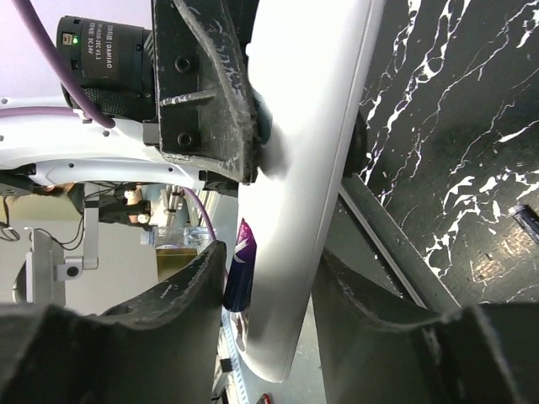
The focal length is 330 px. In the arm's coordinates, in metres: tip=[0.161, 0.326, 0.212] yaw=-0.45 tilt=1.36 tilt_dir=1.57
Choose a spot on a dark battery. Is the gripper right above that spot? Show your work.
Dark battery: pixel (523, 214)
Going straight down, the gripper lands at: (516, 255)
Error right in the picture ≈ 0.011 m
Error up in the picture ≈ 0.028 m
Picture right, in the arm's axes = (cos(yaw), sin(yaw)) = (cos(-0.45), sin(-0.45)) = (0.900, -0.435)
Picture up, in the arm's axes = (-sin(yaw), cos(yaw)) = (0.435, 0.900)
Move = error right · picture right + error up · picture up = 0.011 · (0.900, -0.435) + 0.028 · (0.435, 0.900) = (0.022, 0.020) m
Target = tip + move = (0.161, 0.326) + (0.022, 0.020) = (0.183, 0.346) m
Length of the move = √(0.022² + 0.020²) = 0.030 m
Lined up (within 0.02 m)? 0.030 ≥ 0.02, so no
